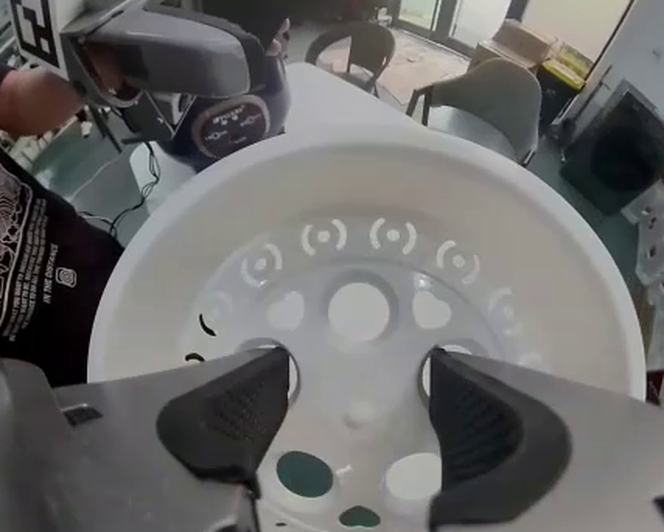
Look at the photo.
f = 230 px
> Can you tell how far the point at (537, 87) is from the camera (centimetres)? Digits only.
53.6
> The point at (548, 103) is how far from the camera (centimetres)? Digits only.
130.9
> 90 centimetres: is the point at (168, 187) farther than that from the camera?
no
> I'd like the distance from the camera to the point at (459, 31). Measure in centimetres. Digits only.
177.8
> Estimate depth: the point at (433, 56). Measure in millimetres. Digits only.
1948
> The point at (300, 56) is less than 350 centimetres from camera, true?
yes
